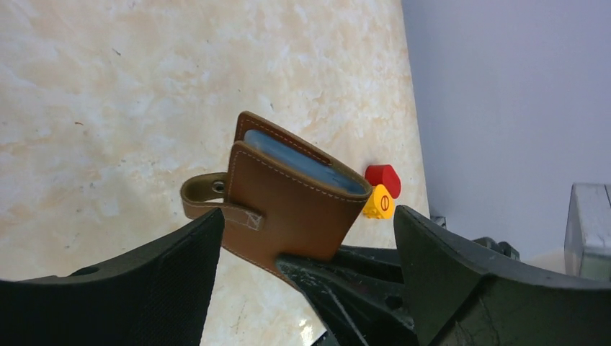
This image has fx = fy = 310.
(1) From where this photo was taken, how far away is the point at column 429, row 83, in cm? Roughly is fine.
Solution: 64 cm
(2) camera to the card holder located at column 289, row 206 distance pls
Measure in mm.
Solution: 168 mm
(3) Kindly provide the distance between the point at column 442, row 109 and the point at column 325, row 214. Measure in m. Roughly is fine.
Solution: 0.57 m
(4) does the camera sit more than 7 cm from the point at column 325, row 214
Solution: yes
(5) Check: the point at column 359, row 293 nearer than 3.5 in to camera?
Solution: no
